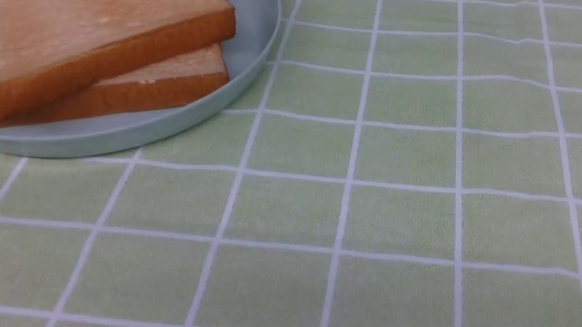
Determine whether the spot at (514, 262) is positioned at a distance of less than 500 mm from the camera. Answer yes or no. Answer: Yes.
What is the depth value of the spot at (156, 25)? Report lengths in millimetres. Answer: I'd estimate 325 mm.
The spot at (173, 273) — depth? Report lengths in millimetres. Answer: 267 mm or so.
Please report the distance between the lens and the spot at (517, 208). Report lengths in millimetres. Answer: 275 mm, roughly.
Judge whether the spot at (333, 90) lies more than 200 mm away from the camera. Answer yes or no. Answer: Yes.
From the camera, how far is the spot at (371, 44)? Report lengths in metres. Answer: 0.367 m.
